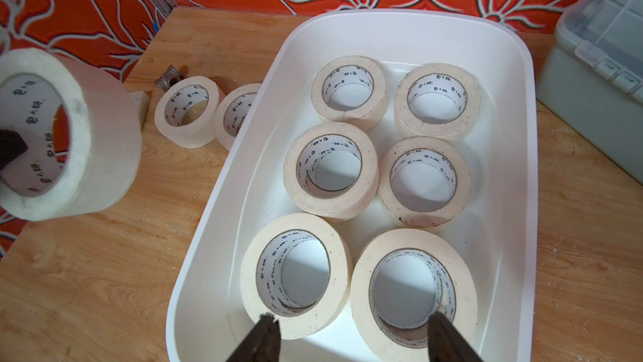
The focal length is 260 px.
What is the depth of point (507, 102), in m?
0.331
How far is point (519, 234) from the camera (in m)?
0.242
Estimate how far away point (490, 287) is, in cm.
27.9
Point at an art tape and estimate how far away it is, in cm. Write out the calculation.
Location: (265, 297)
Edge pixels: (248, 246), (345, 303)
Span in pixels = √((345 - 248)² + (303 - 246)²) = 113 px
Physical span ≈ 12.2 cm
Depth = focal length × physical span / span in pixels = 260 × 12.2 / 113 = 28.1 cm
